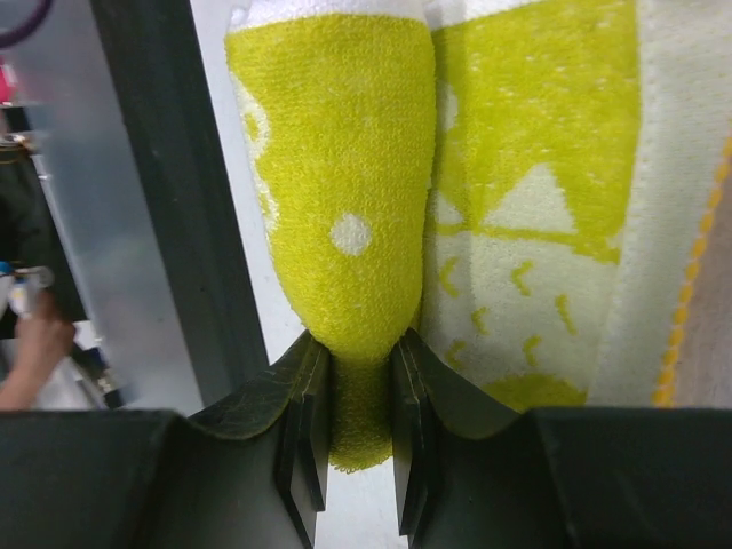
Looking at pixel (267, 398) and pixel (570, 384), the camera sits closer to pixel (267, 398).
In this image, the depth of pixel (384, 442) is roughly 0.131 metres.
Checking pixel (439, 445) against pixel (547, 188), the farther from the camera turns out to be pixel (547, 188).
